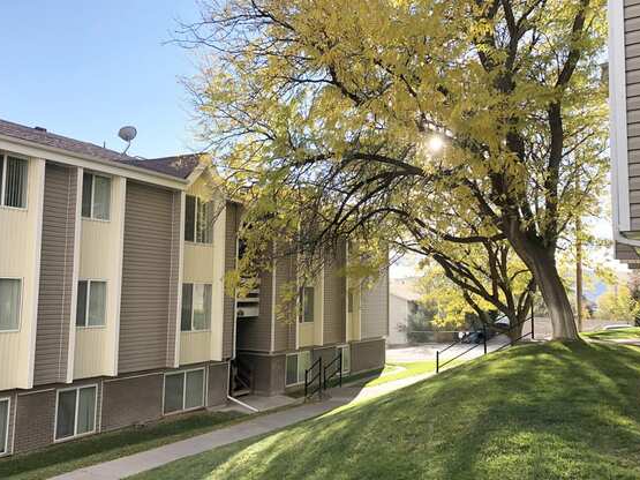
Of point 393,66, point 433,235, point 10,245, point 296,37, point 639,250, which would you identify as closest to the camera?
point 639,250

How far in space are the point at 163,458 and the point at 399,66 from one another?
957 cm

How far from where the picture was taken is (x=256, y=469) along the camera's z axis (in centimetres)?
827

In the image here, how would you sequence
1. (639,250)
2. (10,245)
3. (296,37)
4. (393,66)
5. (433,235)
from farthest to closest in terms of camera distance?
(433,235), (10,245), (296,37), (393,66), (639,250)

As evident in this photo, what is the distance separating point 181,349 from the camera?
59.0ft

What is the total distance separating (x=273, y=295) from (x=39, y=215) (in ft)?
33.6

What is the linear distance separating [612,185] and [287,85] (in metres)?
6.78

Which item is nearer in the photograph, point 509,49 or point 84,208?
point 509,49

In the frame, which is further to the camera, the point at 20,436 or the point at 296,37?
the point at 20,436

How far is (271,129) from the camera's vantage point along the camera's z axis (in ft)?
38.7

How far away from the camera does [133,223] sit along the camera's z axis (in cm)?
1649

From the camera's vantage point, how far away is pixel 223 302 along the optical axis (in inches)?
769

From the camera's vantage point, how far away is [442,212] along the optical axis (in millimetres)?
11854

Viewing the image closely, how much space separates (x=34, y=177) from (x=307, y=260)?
284 inches

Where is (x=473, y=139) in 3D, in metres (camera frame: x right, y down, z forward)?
(2.17, -1.43, 7.93)

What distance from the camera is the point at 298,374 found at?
2369cm

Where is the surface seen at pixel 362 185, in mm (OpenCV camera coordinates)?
(863, -1111, 11343)

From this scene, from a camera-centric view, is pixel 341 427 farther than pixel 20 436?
No

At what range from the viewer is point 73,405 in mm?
14727

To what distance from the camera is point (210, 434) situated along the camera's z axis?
14.7 meters

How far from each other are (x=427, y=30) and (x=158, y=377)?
13693 mm

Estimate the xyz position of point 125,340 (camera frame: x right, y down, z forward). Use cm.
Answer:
(-564, 292, 1609)

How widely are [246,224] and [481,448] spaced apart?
7557 mm
